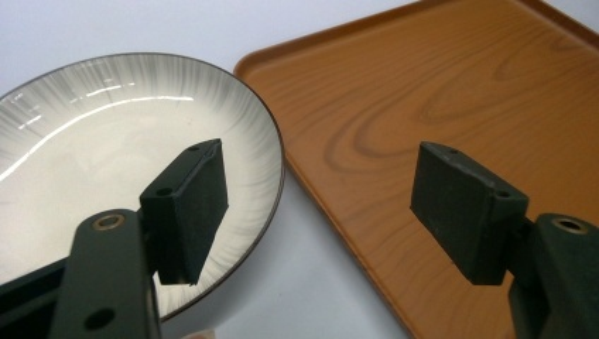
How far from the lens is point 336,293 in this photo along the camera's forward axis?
17.4 cm

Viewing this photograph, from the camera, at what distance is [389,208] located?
0.21 metres

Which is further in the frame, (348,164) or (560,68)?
(560,68)

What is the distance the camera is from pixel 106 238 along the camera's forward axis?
0.220 feet

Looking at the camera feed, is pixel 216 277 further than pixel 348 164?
No

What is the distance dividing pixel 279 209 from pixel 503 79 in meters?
0.26

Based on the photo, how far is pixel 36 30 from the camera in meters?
0.26

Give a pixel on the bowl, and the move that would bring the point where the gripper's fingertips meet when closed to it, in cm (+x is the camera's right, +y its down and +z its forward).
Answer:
[91,141], offset (-14.4, -1.4, 9.6)

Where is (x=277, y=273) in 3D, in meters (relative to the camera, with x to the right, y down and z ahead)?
(-0.013, 0.059, 0.176)

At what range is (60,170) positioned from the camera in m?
0.19

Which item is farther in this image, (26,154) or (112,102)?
(112,102)

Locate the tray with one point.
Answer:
[437, 91]

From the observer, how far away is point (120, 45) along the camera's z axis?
265mm

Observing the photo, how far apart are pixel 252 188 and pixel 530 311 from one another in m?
0.15

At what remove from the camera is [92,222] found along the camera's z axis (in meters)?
0.07

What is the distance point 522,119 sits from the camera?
10.47 inches

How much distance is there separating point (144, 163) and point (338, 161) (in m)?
0.13

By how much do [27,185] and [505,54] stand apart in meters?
0.42

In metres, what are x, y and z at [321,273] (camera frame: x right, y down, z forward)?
(0.013, 0.060, 0.179)
